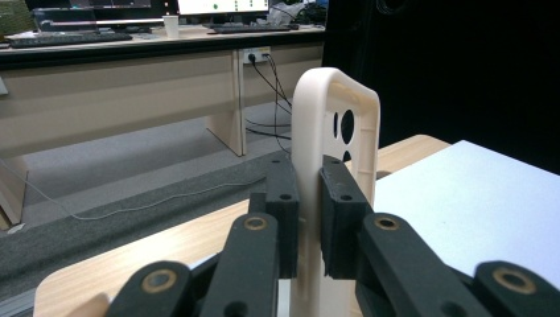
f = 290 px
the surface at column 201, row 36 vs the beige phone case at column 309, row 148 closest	The beige phone case at column 309, row 148
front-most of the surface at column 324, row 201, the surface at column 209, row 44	The surface at column 324, row 201
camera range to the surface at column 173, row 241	38cm
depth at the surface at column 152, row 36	128cm
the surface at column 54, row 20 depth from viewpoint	136cm
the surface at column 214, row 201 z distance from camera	142cm
